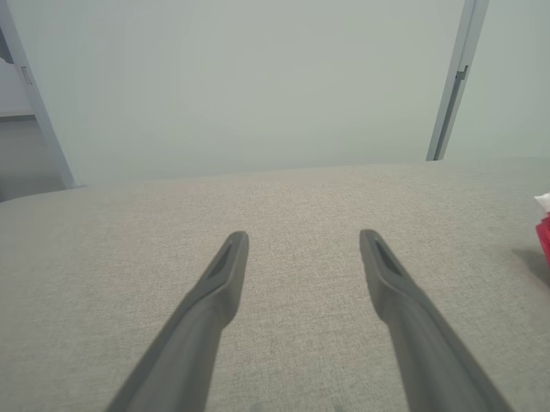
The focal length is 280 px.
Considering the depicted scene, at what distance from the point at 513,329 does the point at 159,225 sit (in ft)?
1.10

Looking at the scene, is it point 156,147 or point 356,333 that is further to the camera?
point 156,147

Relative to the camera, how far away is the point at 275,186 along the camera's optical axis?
395 millimetres

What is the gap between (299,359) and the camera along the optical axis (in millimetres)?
176

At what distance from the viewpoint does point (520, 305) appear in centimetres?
19.5

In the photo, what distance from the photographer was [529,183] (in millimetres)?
375

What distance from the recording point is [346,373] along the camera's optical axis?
16.7cm

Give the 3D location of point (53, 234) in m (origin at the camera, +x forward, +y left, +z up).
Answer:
(0.316, 0.232, -0.031)

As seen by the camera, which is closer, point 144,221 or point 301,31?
point 144,221

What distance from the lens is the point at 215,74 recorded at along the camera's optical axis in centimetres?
66.7

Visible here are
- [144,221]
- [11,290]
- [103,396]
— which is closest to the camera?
[103,396]

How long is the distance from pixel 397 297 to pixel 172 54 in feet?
2.34

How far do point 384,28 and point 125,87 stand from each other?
0.60m

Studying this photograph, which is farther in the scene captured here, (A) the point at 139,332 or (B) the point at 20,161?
(B) the point at 20,161

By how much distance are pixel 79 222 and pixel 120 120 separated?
1.472 ft

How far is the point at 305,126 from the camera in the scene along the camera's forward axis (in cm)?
74.7

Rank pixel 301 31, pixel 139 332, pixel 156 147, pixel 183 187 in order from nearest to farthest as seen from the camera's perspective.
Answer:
pixel 139 332
pixel 183 187
pixel 301 31
pixel 156 147

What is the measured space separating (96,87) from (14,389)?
25.73 inches

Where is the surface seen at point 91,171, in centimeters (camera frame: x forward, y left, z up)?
(75.6, 45.8, 8.5)

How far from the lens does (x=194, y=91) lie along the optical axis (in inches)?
26.84

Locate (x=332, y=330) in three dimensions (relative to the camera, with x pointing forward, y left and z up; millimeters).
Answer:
(191, -40, -88)

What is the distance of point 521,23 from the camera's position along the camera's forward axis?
25.72 inches

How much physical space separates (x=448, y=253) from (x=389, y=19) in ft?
2.06
